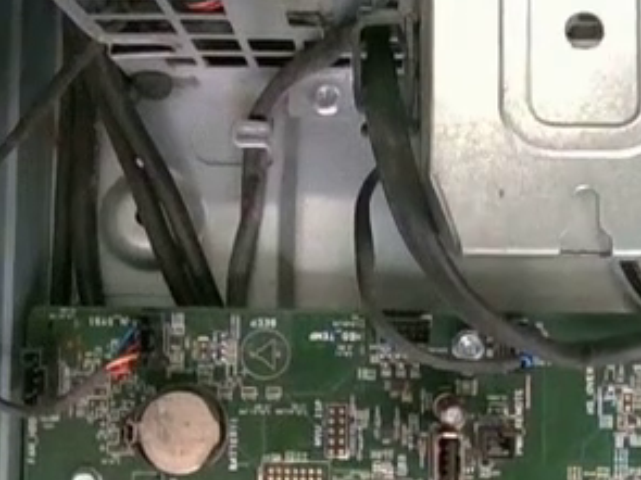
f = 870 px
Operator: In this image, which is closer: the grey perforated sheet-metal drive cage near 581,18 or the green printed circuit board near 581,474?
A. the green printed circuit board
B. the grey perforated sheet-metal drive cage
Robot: B.
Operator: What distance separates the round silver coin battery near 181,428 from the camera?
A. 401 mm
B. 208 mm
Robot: B.
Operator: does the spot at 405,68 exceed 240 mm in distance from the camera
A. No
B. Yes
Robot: A.
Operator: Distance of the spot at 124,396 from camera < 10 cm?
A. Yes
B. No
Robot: B.
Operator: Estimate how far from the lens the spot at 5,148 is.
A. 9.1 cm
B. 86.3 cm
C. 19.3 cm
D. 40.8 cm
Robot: C.
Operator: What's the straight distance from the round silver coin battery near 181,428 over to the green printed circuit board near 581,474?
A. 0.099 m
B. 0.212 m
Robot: A.
